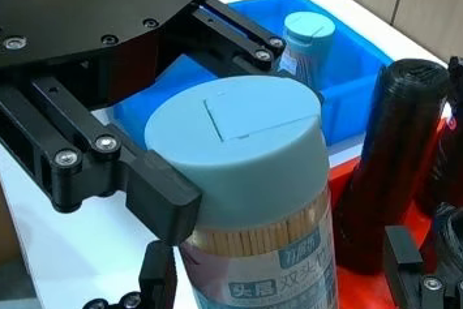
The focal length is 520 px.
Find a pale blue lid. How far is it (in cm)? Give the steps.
Pixel: (241, 136)
Endpoints: (172, 164), (322, 138)
Span in the image = √((322 − 172)² + (164 − 138)²) = 152 px
Actual span ≈ 4.0 cm
Distance from the camera = focal length × actual span / span in the image = 520 × 4.0 / 152 = 13.7 cm
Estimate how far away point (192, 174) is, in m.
0.125
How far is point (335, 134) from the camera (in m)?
0.473
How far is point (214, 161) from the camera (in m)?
0.124
